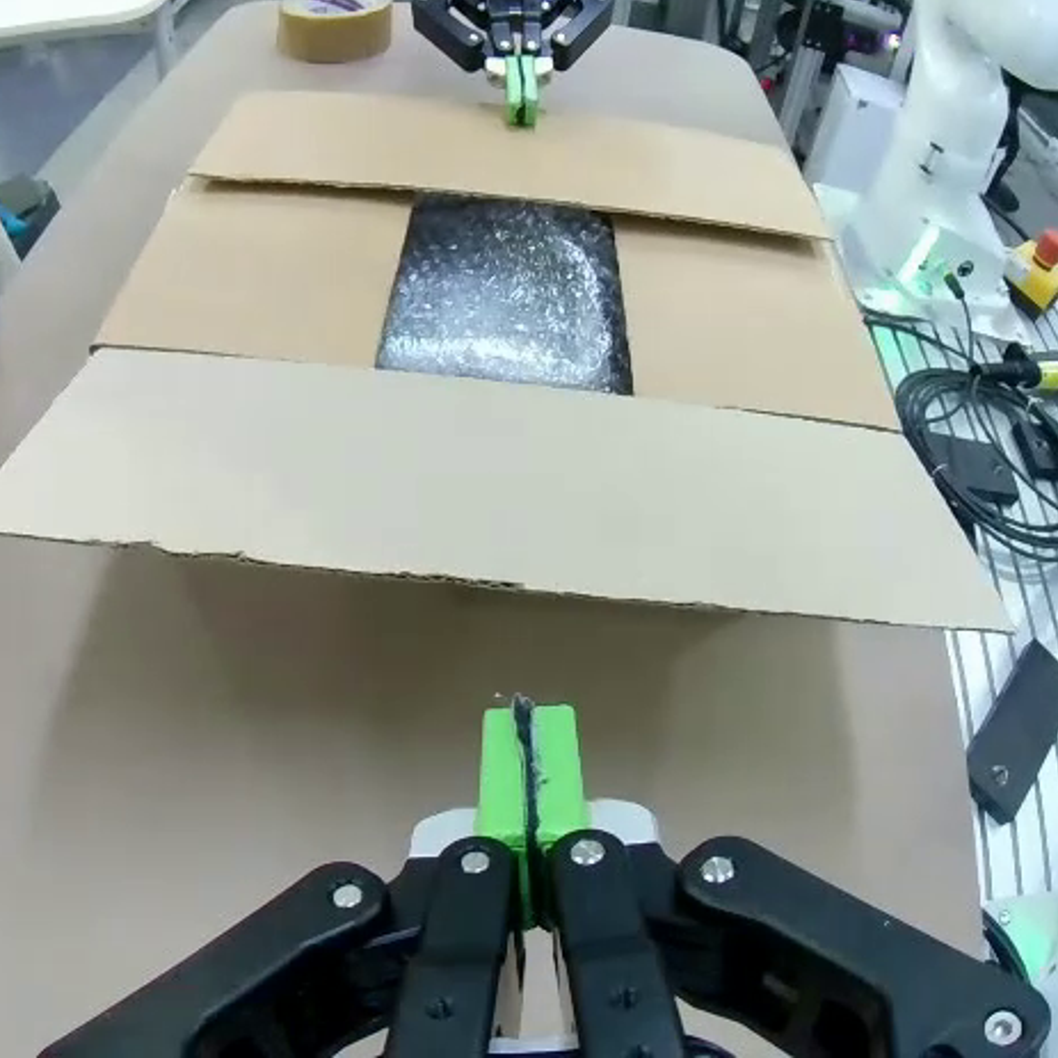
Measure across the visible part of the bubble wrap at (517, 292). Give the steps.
Actual size ≈ 10.2 cm
Edge pixels: (395, 279), (620, 303)
Size in pixels = √((620 - 395)² + (303 - 279)²) = 226 px
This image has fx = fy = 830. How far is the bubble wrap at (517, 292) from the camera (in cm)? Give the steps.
Distance = focal length × actual size / size in pixels = 830 × 10.2 / 226 = 37.5 cm
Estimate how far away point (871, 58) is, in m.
1.898
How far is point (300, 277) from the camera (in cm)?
35.5
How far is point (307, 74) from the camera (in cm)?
69.5
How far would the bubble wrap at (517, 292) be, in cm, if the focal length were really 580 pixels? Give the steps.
Distance = focal length × actual size / size in pixels = 580 × 10.2 / 226 = 26.2 cm
